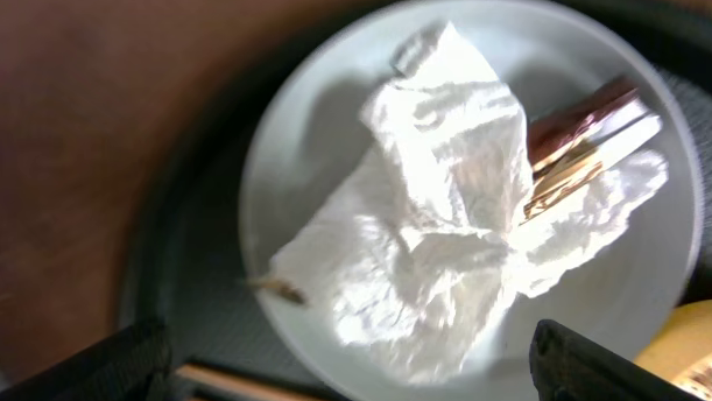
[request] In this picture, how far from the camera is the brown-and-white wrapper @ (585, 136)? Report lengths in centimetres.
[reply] It's roughly 16.2 cm from the lens.
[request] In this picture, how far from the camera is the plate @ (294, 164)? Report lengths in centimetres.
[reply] It's roughly 17.7 cm from the lens.
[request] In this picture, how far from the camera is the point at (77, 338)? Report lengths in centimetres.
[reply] It's roughly 23.2 cm from the lens.
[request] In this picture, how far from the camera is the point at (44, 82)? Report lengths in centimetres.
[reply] It's roughly 20.5 cm from the lens.
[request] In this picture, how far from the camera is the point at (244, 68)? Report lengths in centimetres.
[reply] It's roughly 18.9 cm from the lens.
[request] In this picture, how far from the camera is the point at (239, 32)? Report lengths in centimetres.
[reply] It's roughly 18.7 cm from the lens.
